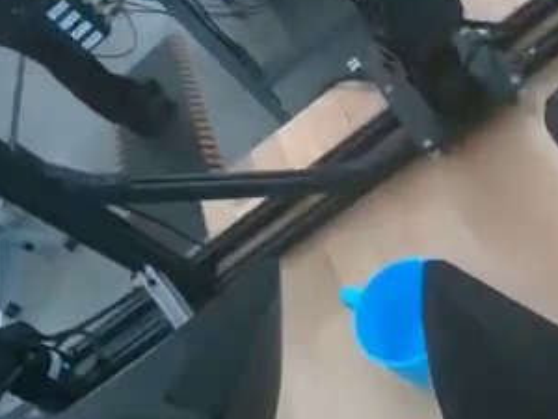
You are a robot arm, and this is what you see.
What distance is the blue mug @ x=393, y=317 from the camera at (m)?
0.509 m.

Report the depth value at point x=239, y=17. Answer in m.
2.661 m.

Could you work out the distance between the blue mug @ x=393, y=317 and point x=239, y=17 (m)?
2.363 m.

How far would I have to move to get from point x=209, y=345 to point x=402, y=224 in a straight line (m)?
0.568 m.

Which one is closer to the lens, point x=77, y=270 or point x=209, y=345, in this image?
Point x=209, y=345.

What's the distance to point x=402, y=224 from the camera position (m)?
0.624 m.

